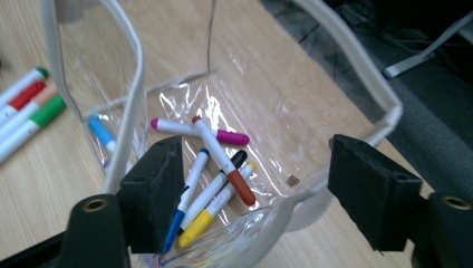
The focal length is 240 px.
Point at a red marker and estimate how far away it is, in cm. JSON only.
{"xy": [21, 98], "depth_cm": 29.8}
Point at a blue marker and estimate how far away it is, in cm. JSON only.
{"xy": [202, 155], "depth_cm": 31.3}
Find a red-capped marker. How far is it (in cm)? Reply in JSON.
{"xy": [245, 193], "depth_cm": 28.7}
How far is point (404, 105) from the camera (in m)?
1.405
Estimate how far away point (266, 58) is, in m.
0.436
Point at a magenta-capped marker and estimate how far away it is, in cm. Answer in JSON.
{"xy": [230, 137], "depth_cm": 33.2}
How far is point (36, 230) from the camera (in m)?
0.254
